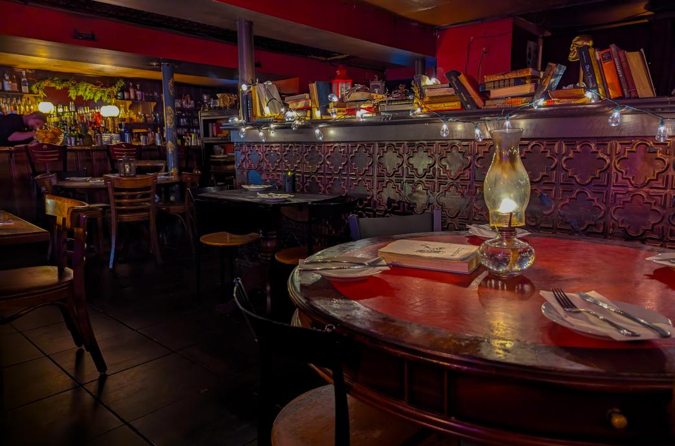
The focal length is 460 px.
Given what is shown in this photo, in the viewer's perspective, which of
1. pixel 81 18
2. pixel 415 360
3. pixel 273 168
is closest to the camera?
pixel 415 360

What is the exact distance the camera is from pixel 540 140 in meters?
2.77

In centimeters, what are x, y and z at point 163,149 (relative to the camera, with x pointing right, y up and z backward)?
(-367, 155, -960)

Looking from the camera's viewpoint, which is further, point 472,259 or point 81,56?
point 81,56

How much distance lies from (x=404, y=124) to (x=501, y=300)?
8.17 feet

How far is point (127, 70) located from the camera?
9.73 m

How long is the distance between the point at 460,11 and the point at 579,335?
6378mm

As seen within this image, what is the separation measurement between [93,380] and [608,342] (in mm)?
2506

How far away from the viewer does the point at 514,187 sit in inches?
54.0

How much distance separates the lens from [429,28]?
25.1 feet

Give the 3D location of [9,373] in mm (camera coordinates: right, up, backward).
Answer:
(-1830, -838, -2543)

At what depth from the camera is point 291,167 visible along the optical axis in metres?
4.41

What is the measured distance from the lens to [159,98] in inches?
442

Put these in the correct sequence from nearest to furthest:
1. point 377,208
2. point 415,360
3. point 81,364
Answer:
point 415,360 → point 81,364 → point 377,208

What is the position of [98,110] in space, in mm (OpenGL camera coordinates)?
(-5469, 2583, -10438)

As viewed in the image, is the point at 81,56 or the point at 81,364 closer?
the point at 81,364

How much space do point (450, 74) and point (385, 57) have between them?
5245 mm

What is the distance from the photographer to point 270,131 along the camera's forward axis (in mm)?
4543

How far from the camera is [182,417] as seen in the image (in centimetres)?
210

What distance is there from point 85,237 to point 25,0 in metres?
5.60

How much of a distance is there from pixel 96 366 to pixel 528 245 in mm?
2363

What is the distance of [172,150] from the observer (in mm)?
8445

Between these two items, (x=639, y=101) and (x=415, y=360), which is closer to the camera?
(x=415, y=360)
